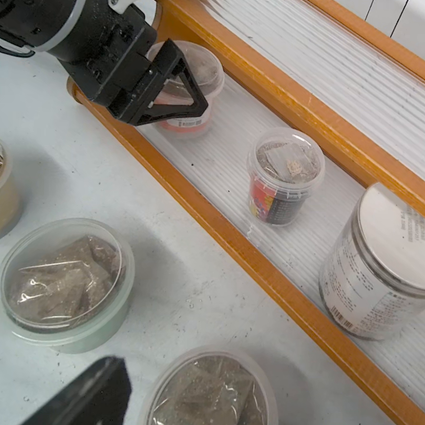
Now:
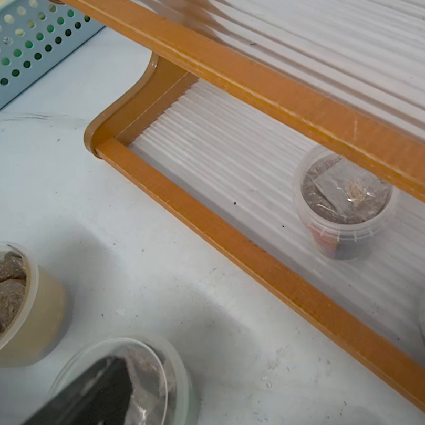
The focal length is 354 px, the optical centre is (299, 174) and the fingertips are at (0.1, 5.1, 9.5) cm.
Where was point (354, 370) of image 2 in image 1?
[263, 306]
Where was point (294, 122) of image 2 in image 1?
[271, 87]
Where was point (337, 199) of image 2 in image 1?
[279, 168]
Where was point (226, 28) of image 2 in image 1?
[227, 18]
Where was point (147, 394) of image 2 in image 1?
[100, 268]
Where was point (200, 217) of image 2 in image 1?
[161, 165]
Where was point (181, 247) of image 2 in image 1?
[135, 189]
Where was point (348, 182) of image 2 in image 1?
[289, 160]
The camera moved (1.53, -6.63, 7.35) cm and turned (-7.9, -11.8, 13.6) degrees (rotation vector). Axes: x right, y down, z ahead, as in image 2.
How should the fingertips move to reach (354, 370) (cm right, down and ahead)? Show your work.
In image 1: (263, 306)
Lens distortion: small
Corrected for the turn = (263, 306) rotated by (7.9, 11.8, -13.6) degrees = (361, 250)
Disparity in y = 250 - 370 = -120 px
Pixels from centre = 250 - 174 = 76 px
Depth = (focal length * move down - pixels from centre * move ahead) / disparity = (354 * (-6.63) - 76 * 7.35) / (-120) = (-2347.02 - 558.6) / (-120) = -2905.62 / (-120) = 24.2 cm
Right of the camera ~ 3.8 cm
Down from the camera ~ 12.5 cm
Offset = (right, down, depth) - fingertips = (3.8, 12.5, 24.2) - (0.1, 5.1, 9.5) = (3.7, 7.4, 14.7) cm
Between the fingers? no
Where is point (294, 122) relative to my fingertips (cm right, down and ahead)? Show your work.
In image 1: (271, 87)
Lens distortion: small
Corrected for the turn = (271, 87) rotated by (7.9, 11.8, -13.6) degrees = (317, 34)
Disparity in y = 34 - 122 = -88 px
Pixels from centre = 34 - 174 = -140 px
Depth = (focal length * move down - pixels from centre * move ahead) / disparity = (354 * (-6.63) - (-140) * 7.35) / (-88) = (-2347.02 - (-1029)) / (-88) = -1318.02 / (-88) = 15.0 cm
Right of the camera = (x - centre x) * depth / focal length = (294 - 299) * 15.0 / 354 = -0.2 cm
Down from the camera = (y - centre y) * depth / focal length = (122 - 174) * 15.0 / 354 = -2.2 cm
Offset = (right, down, depth) - fingertips = (-0.2, -2.2, 15.0) - (0.1, 5.1, 9.5) = (-0.3, -7.3, 5.5) cm
Between the fingers? no
